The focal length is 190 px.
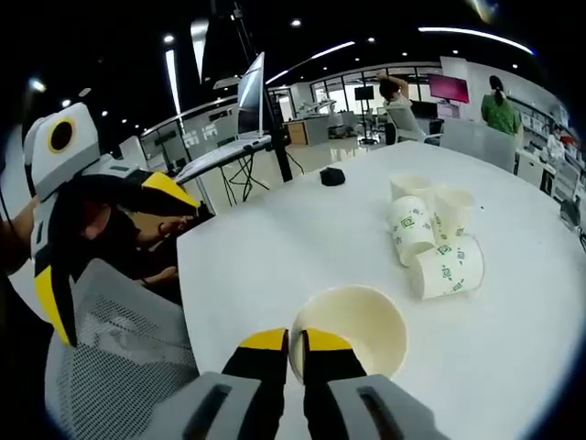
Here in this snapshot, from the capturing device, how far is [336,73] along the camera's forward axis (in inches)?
157.94

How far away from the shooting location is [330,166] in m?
0.633

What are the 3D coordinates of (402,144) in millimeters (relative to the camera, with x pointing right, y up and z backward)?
(558, 474, -793)

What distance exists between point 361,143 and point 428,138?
2.800 metres

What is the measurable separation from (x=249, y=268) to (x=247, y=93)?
53.0 centimetres

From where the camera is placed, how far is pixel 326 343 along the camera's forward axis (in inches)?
3.41

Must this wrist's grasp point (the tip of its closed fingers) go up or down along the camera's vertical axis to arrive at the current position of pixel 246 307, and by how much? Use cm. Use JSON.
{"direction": "down", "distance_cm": 3.9}

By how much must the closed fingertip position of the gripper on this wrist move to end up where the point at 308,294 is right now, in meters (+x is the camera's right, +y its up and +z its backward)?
(0.007, -0.019, -0.112)

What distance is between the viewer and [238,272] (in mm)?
301

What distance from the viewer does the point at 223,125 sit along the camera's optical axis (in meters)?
4.873

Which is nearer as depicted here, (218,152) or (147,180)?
(147,180)

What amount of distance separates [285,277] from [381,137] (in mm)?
4645

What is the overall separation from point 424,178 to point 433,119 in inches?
181.04

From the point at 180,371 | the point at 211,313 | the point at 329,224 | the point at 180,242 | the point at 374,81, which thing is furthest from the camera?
the point at 374,81

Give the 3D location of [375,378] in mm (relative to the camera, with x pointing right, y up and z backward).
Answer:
(30, -51, -51)

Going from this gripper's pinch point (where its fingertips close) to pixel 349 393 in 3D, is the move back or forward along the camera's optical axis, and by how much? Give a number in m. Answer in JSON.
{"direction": "back", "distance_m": 0.082}

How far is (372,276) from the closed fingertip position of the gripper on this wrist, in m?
0.144

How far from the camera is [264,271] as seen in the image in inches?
11.45

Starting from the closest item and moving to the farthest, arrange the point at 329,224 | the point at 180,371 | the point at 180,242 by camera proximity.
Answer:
the point at 180,371 < the point at 329,224 < the point at 180,242

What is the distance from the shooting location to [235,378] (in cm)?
5.3

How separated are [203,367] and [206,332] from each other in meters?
0.052

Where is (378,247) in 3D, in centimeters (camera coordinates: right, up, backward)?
(13.2, -1.6, -27.9)

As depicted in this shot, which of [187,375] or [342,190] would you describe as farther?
[342,190]

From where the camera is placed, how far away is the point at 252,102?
43.2 cm

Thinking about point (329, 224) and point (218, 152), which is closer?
point (329, 224)

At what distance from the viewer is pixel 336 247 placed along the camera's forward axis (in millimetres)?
300

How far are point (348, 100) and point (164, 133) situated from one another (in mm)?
5623
